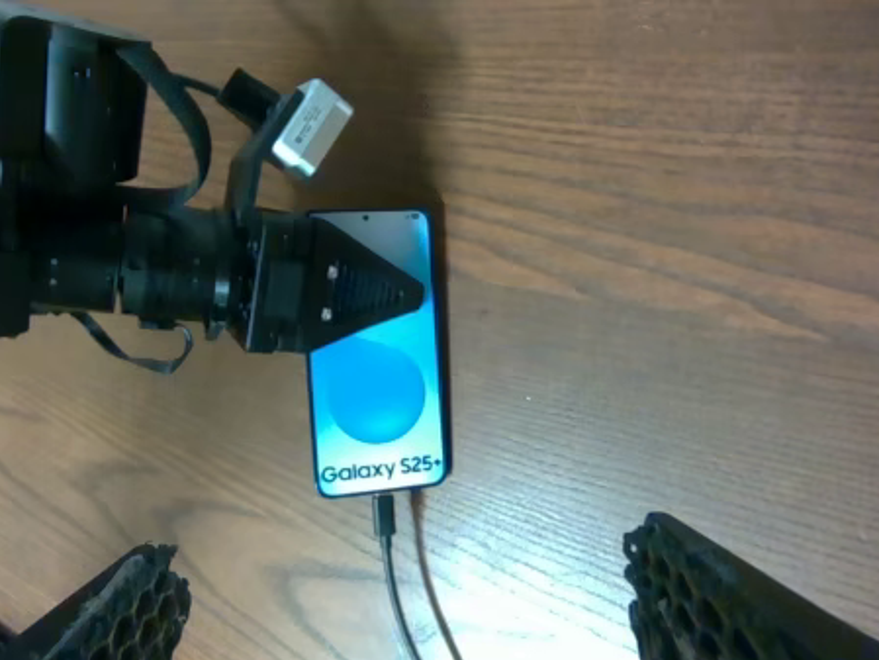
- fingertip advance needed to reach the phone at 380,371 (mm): 252
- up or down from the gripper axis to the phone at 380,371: down
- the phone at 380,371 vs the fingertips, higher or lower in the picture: higher
